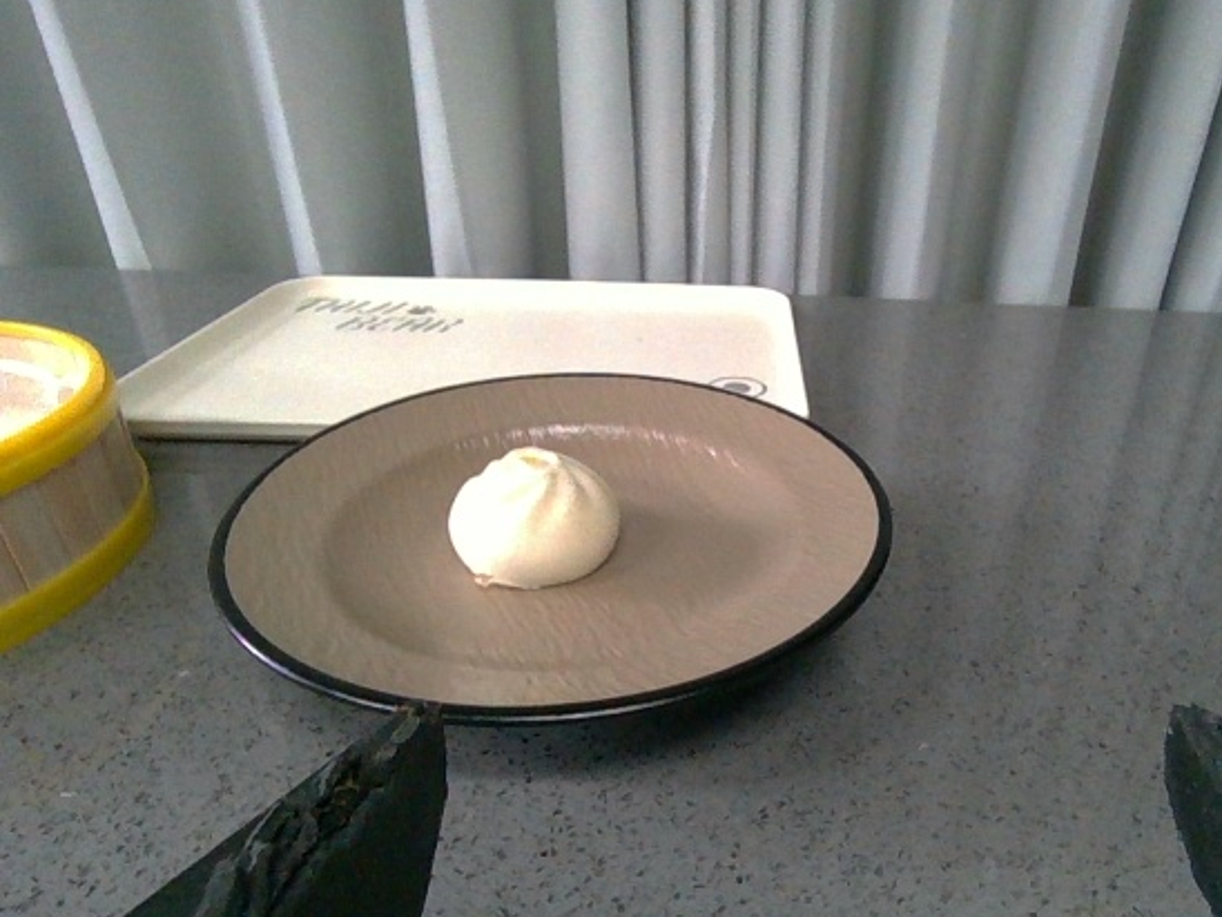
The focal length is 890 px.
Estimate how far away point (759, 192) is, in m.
0.674
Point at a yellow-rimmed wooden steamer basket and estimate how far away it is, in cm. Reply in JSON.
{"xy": [76, 503], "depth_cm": 32.4}
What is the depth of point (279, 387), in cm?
51.4
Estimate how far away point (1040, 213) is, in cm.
68.2
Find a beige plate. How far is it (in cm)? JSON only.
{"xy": [754, 536], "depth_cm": 32.4}
